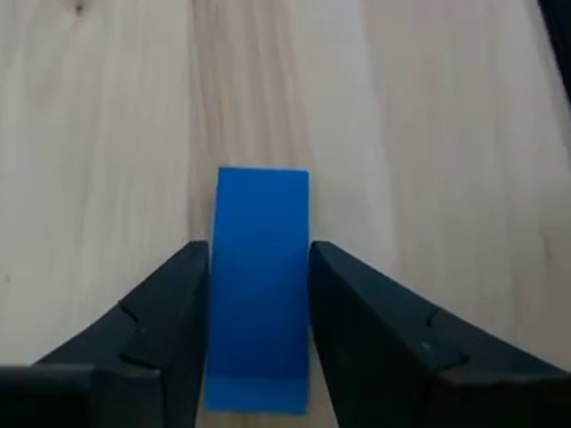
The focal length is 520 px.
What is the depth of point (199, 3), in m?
0.142
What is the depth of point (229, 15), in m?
0.140
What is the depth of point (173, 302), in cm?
7.6
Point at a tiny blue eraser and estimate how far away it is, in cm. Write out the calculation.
Pixel: (256, 369)
Edge pixels: (256, 410), (261, 169)
Size in pixels = √((261 - 256)² + (410 - 169)²) = 241 px
Physical size ≈ 4.9 cm
Distance = focal length · physical size / size in pixels = 520 · 4.9 / 241 = 10.6 cm
